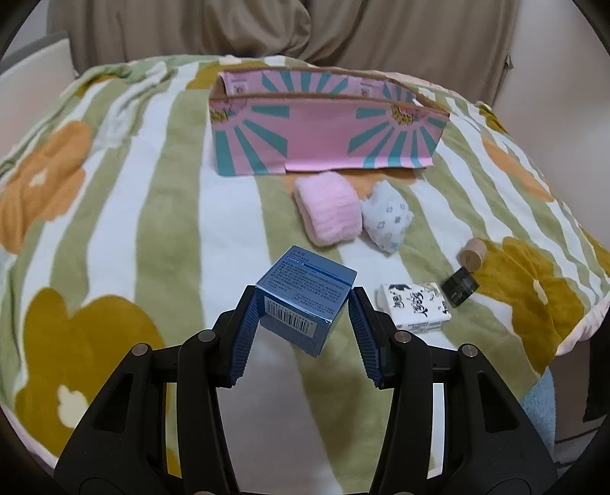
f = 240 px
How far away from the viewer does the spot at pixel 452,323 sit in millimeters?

199

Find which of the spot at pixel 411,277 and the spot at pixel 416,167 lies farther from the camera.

spot at pixel 416,167

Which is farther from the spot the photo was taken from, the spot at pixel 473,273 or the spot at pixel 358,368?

spot at pixel 473,273

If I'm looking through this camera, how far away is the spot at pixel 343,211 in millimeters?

227

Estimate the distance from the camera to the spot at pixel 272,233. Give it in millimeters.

246

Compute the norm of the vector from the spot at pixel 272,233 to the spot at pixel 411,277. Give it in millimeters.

160

